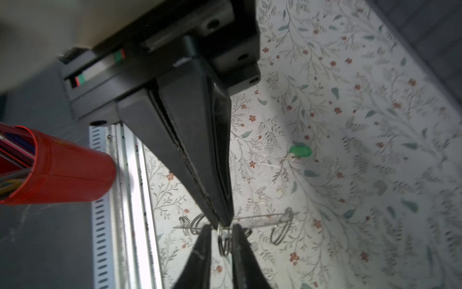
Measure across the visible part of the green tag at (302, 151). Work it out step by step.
Actual size ≈ 5.0 cm
Opposite edges: (289, 151), (311, 151)
Apparent size = 311 - 289 = 22 px
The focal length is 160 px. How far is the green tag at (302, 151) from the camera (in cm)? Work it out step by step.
Depth = focal length · actual size / apparent size = 160 · 5.0 / 22 = 36.4 cm
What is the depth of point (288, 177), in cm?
34.7
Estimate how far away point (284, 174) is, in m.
0.35
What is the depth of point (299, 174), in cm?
34.7
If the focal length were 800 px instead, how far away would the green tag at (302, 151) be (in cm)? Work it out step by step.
Depth = focal length · actual size / apparent size = 800 · 5.0 / 22 = 181.8 cm
